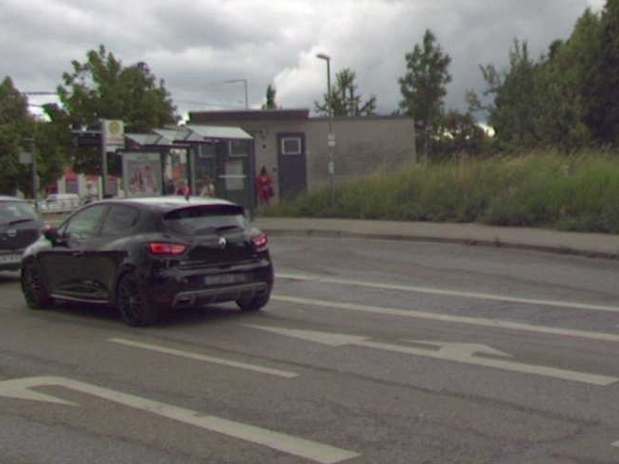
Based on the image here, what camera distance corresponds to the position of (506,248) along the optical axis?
59.7 ft

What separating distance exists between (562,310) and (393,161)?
2611 centimetres

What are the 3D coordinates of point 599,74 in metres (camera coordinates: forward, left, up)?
(32.31, -10.34, 5.46)

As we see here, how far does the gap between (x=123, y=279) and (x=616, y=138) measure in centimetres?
2484

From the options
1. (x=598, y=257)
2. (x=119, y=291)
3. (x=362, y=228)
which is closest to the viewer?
(x=119, y=291)

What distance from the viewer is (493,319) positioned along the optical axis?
1027 centimetres

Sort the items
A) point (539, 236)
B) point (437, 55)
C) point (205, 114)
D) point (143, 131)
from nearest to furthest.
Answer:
point (539, 236)
point (437, 55)
point (205, 114)
point (143, 131)

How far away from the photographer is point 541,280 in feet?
44.2

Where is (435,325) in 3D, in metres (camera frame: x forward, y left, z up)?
(10.01, -1.36, -0.97)

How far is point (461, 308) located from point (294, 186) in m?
25.3

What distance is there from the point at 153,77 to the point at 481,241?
29316 mm

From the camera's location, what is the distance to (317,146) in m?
36.2

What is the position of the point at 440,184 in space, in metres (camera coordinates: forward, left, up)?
(26.28, -3.70, 1.31)

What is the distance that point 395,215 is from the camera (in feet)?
85.5

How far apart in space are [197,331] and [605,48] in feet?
85.4

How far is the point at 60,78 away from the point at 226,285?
33.9 meters

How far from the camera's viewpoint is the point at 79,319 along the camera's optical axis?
38.8 ft

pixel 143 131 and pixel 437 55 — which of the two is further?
pixel 143 131

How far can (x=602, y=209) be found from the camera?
66.7ft

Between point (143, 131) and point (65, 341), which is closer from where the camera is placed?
point (65, 341)

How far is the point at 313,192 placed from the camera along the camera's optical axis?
3616 centimetres

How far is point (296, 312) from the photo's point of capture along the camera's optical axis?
11.6m

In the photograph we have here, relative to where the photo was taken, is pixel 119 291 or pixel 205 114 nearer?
pixel 119 291
